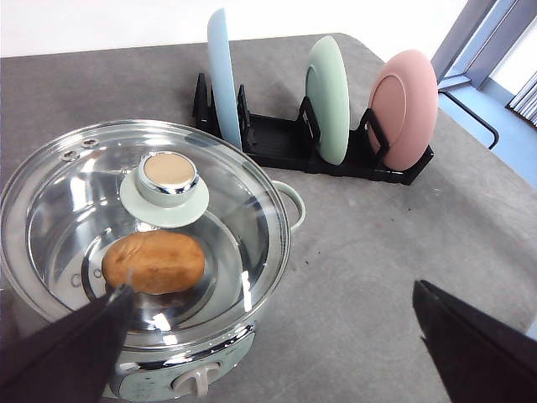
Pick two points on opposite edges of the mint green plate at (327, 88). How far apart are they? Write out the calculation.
Actual size ≈ 19.3 cm
Edge pixels: (322, 39), (333, 163)
Size in pixels = sqrt((333 - 322)^2 + (163 - 39)^2) = 124 px
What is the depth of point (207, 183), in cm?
43.8
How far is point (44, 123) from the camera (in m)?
0.55
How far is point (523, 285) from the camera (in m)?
0.63
